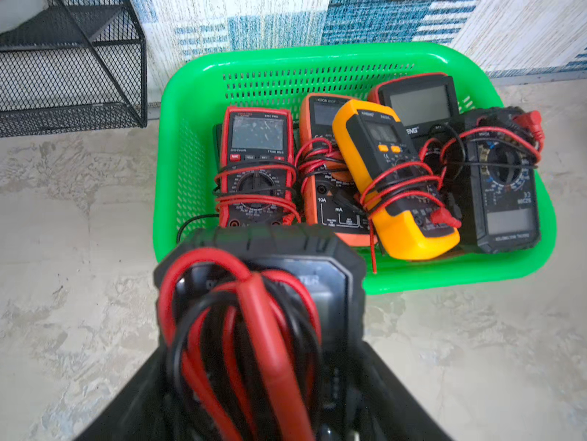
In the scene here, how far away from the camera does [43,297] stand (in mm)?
252

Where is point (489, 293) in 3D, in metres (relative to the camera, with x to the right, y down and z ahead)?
(0.234, 0.081, 0.331)

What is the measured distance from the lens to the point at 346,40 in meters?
0.342

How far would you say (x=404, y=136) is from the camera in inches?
9.41

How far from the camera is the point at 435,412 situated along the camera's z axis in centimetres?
28.1

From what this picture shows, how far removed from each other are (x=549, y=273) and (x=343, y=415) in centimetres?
41.7

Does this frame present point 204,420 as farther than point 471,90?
No

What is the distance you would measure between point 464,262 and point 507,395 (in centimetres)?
17.0

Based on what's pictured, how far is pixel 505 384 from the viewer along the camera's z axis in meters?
0.300

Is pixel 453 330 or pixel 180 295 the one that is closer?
pixel 180 295

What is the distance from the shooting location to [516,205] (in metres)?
0.226

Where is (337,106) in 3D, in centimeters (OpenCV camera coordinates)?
(4.9, -12.4, 28.8)

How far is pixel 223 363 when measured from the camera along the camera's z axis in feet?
0.242

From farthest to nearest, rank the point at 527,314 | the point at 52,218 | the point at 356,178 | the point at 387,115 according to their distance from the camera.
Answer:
the point at 527,314, the point at 52,218, the point at 387,115, the point at 356,178

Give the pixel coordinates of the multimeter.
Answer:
(259, 283)

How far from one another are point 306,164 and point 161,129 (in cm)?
15.0

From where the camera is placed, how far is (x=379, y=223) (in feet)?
0.670

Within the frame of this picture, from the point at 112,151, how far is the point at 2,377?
0.875 feet
